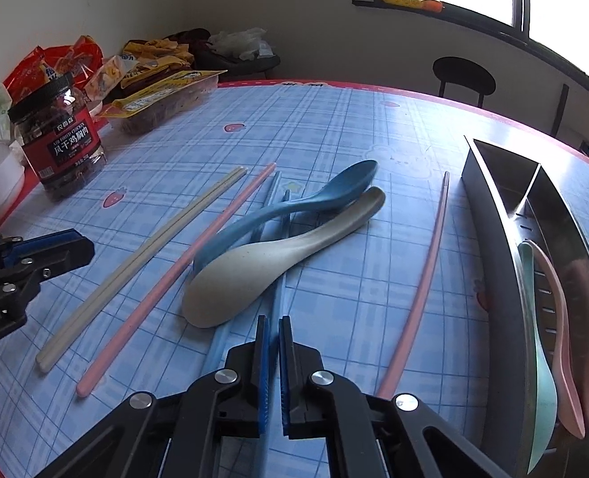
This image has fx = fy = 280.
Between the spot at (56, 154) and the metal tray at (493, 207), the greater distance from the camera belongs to the spot at (56, 154).
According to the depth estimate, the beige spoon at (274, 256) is 6in from the camera.
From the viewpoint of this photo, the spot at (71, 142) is 8in away.
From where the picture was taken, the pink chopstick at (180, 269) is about 6in away.
